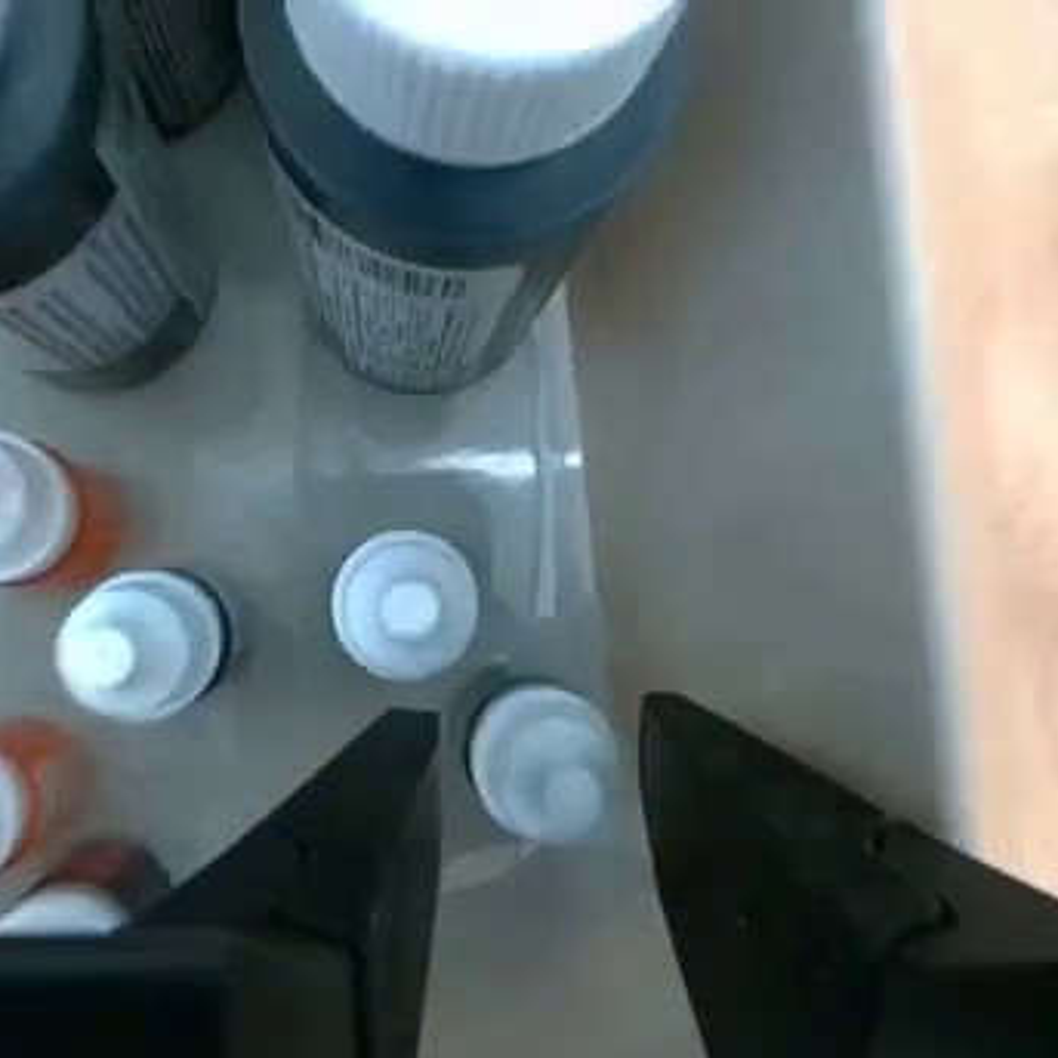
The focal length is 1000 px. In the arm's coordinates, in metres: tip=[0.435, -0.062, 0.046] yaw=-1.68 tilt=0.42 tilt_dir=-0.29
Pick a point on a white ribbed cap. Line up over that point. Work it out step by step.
White ribbed cap: at (479, 81)
Spot straight below the gripper: (528, 722)
Error right in the image ~ -0.013 m
Error up in the image ~ 0.043 m
Image right, in the arm's axes = (cos(yaw), sin(yaw)) = (cos(-1.68), sin(-1.68)) = (-0.109, -0.994)
Image up, in the arm's axes = (-sin(yaw), cos(yaw)) = (0.994, -0.109)
Move = error right * image right + error up * image up = -0.013 * (-0.109, -0.994) + 0.043 * (0.994, -0.109) = (0.044, 0.008) m
New position = tip + move = (0.435, -0.062) + (0.044, 0.008) = (0.479, -0.054) m
Distance to move = sqrt(0.044**2 + 0.008**2) = 0.045 m
Already lined up (within 0.02 m)? 0.045 >= 0.02, so no
